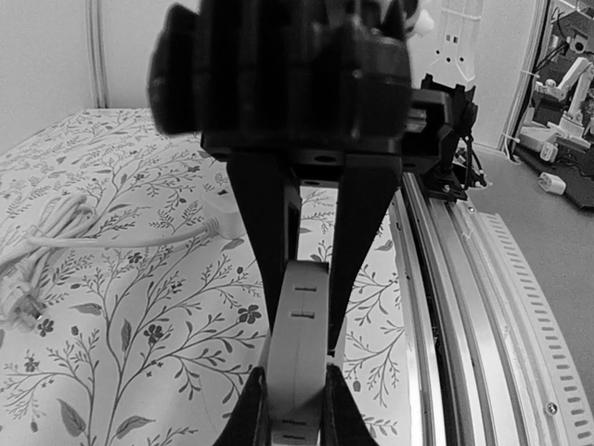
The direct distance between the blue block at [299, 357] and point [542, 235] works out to 440 mm.
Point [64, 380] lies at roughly 158 mm from the camera.
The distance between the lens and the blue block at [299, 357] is 81 mm.
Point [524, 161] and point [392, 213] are 480 mm apart.
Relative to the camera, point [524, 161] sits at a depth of 587 mm.
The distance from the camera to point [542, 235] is 351 mm.
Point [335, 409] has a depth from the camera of 69 mm.
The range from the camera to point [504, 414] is 161 mm.
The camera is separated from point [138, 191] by 356 mm.
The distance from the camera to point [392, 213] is 373 mm.
